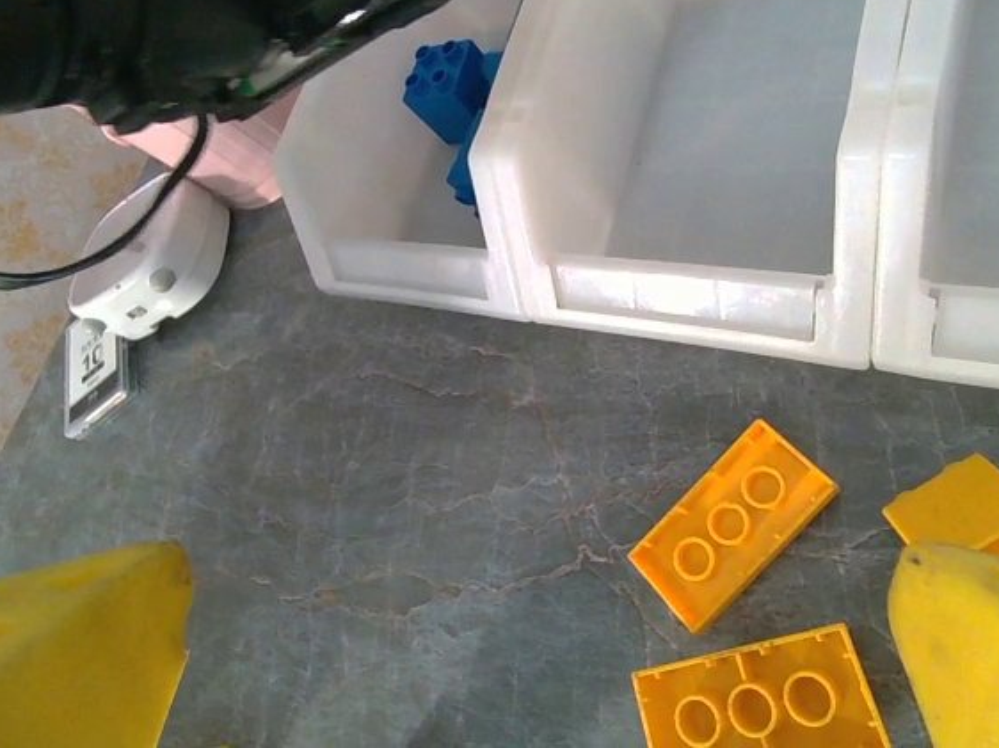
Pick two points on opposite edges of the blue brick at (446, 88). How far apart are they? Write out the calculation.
Real size: about 4.6 cm
Endpoints: (432, 130), (464, 41)
Size in the image = sqrt((464 - 432)^2 + (130 - 41)^2) = 95 px
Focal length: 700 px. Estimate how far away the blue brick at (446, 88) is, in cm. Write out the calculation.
Depth = focal length * real size / size in the image = 700 * 4.6 / 95 = 33.9 cm
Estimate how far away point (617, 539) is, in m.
0.249
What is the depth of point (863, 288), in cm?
18.9
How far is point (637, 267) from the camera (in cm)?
23.2
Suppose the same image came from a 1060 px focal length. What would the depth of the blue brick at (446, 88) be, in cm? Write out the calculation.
Depth = focal length * real size / size in the image = 1060 * 4.6 / 95 = 51.3 cm
